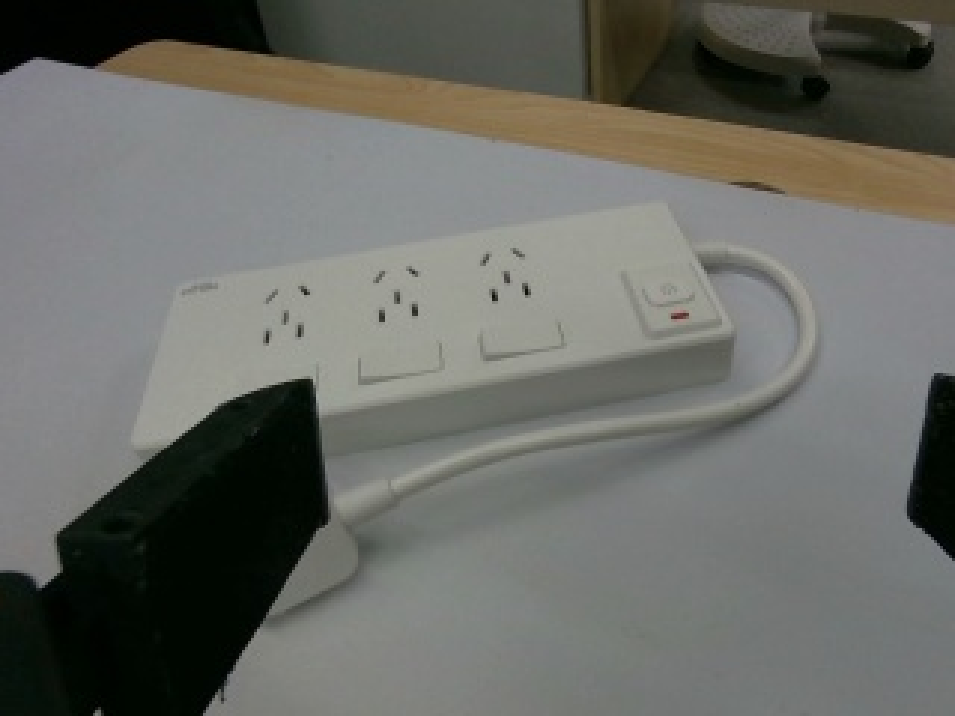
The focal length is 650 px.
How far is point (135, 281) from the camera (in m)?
0.312
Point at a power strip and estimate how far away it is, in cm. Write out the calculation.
Location: (493, 326)
Endpoints: (147, 388), (712, 289)
Size in pixels = sqrt((712 - 147)**2 + (388 - 289)**2) = 574 px
True size ~ 20.9 cm
Distance = focal length * true size / size in pixels = 650 * 20.9 / 574 = 23.7 cm
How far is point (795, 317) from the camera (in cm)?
27.0
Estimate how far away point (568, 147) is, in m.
0.407
